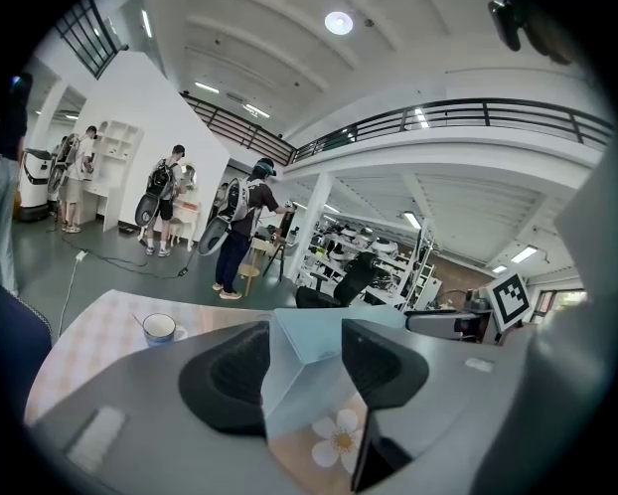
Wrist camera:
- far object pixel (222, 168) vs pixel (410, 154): pixel (222, 168)
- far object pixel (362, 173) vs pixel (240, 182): pixel (362, 173)
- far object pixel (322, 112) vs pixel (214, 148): pixel (322, 112)
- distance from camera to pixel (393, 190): 9.7 ft
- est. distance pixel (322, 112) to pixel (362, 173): 12.9 ft
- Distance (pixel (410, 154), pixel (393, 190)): 5.3 ft
